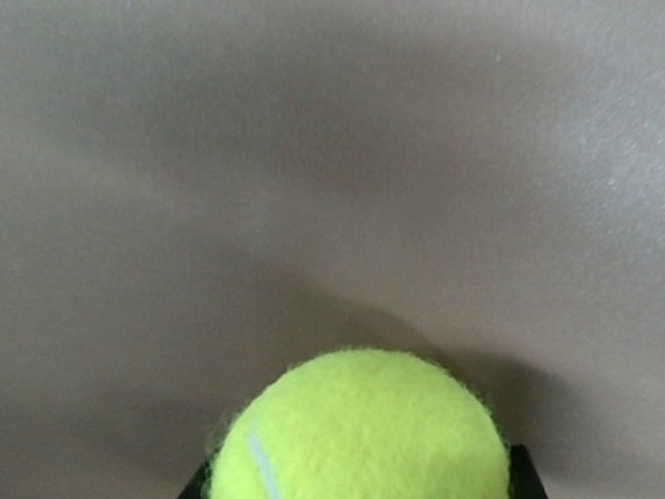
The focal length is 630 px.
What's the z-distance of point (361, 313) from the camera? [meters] About 0.16 meters from the camera.
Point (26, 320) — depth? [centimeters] That's 18 centimeters.
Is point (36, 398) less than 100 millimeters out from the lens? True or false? false
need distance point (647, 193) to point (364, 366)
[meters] Roughly 0.08 meters in a straight line.
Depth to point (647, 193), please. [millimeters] Estimated at 142 millimeters.
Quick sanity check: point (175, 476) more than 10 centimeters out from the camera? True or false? true
